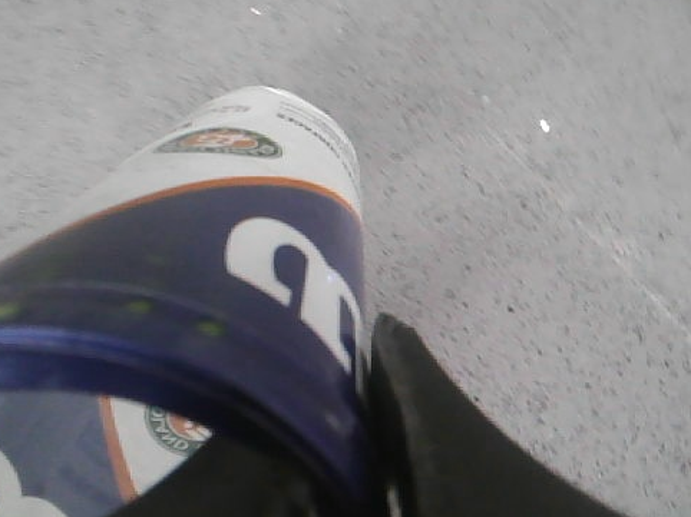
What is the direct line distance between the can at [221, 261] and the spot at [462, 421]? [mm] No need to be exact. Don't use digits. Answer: forty millimetres
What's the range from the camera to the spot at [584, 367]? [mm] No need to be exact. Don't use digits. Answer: three hundred forty-eight millimetres
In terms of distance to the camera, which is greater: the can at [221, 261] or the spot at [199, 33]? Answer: the spot at [199, 33]
